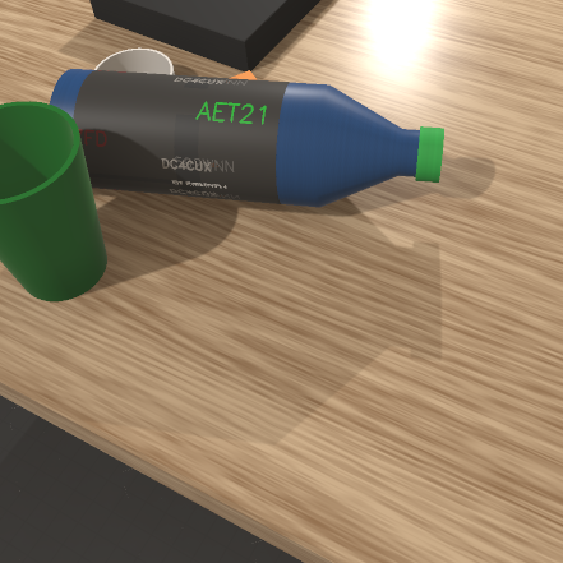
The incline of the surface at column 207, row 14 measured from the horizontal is 0°.
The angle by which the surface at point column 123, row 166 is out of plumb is 11°.
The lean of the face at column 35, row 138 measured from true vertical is 7°.
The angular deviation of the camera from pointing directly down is 36°.
